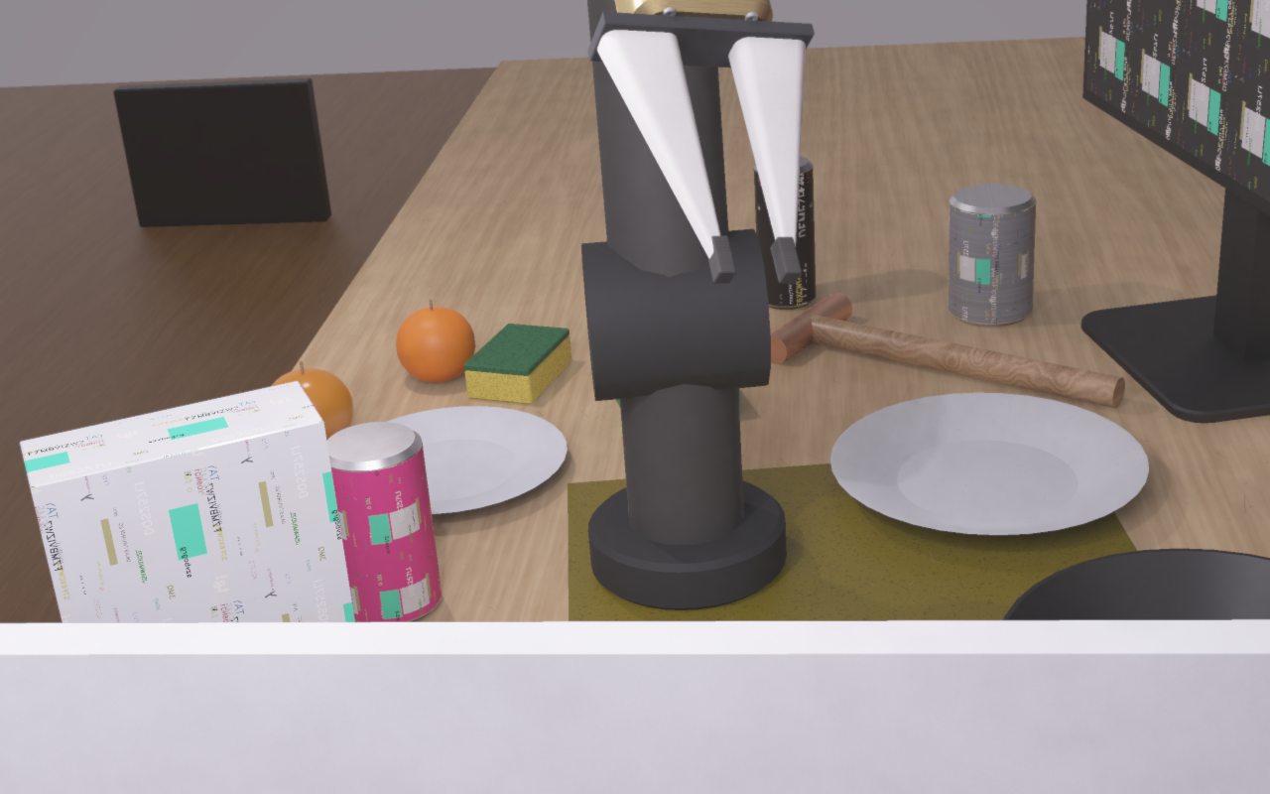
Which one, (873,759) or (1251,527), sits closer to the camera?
(873,759)

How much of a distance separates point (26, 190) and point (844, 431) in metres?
3.939

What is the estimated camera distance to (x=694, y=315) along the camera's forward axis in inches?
41.68

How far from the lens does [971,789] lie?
59.0 centimetres

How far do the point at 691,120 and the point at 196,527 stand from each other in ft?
1.293

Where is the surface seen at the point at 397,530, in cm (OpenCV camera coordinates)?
(-15.1, 8.5, 110.2)

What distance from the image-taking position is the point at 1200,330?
146.0 centimetres

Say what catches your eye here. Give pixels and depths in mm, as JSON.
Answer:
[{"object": "hammer", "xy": [938, 354], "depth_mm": 1427}, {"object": "can", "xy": [385, 521], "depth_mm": 1097}]

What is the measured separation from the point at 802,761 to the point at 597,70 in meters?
0.571

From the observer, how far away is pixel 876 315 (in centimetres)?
156.2

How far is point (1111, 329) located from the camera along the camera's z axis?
1.474m

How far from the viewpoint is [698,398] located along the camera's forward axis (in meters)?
1.093

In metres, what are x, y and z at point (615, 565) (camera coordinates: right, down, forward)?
(-0.013, 0.110, 1.132)

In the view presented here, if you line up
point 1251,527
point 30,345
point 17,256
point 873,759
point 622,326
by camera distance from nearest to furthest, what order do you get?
point 873,759, point 622,326, point 1251,527, point 30,345, point 17,256

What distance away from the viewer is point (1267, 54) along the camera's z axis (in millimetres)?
1282

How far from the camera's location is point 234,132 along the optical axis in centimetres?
424.1

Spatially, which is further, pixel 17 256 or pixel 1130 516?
pixel 17 256

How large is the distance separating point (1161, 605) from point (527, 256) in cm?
86.6
